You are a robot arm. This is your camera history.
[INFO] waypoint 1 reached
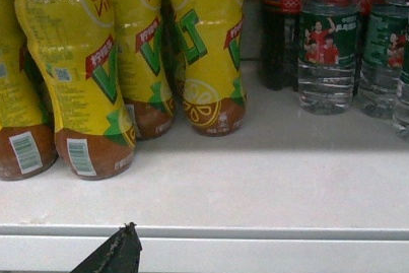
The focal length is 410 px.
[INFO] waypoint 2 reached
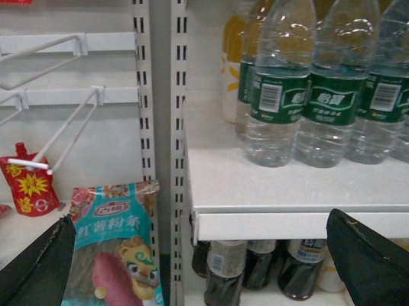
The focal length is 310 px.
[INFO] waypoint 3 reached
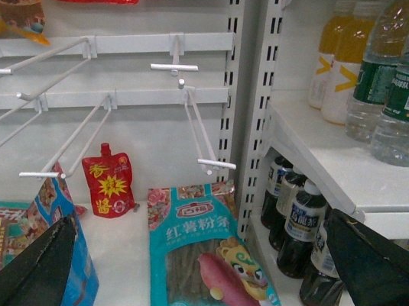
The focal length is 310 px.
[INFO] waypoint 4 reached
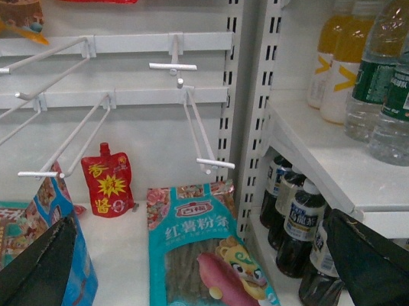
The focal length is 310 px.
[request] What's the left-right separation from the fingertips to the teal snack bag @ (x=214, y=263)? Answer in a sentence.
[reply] The off-center distance of the teal snack bag @ (x=214, y=263) from the gripper centerline is 6.5 cm right.
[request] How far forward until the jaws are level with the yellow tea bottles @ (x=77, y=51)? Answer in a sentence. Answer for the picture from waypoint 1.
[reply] The approach-axis offset between the TCP and the yellow tea bottles @ (x=77, y=51) is 22.1 cm.
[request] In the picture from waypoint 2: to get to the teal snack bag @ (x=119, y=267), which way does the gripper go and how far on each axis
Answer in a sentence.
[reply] Expressed in the hand's own frame, the displacement to the teal snack bag @ (x=119, y=267) is 9.0 cm left, 32.9 cm down and 26.3 cm forward.
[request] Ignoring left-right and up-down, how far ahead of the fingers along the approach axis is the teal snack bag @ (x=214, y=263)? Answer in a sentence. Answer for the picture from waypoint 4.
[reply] The axial distance from the jaws to the teal snack bag @ (x=214, y=263) is 26.7 cm.
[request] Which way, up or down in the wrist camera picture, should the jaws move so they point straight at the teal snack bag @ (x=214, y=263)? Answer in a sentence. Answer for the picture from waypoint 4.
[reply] From the wrist cam's viewpoint, getting the tool on the teal snack bag @ (x=214, y=263) means going down.
